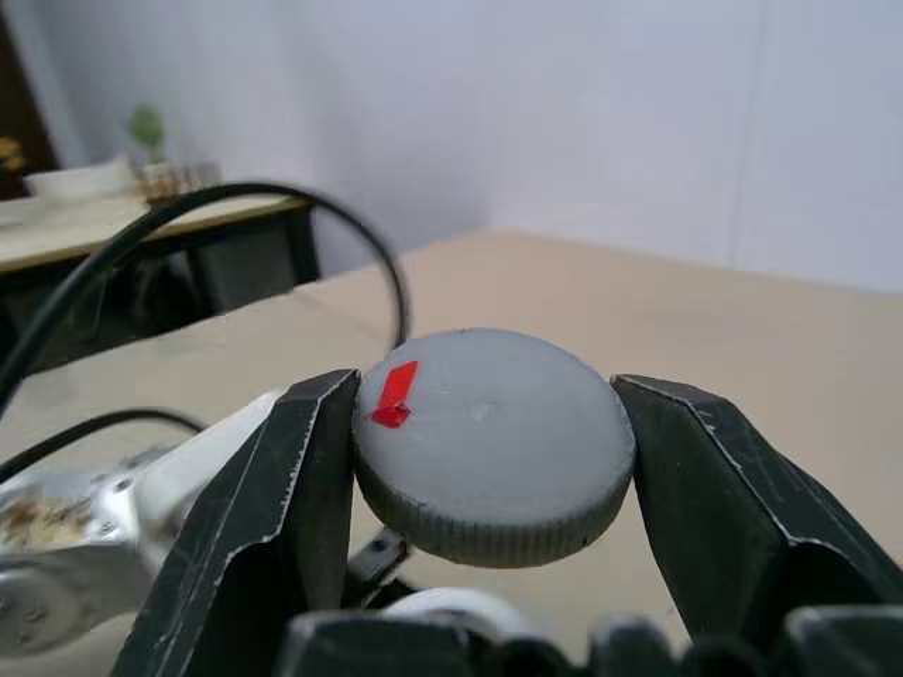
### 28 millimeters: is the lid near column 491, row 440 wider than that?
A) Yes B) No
A) Yes

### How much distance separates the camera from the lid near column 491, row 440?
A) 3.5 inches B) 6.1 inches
A) 3.5 inches

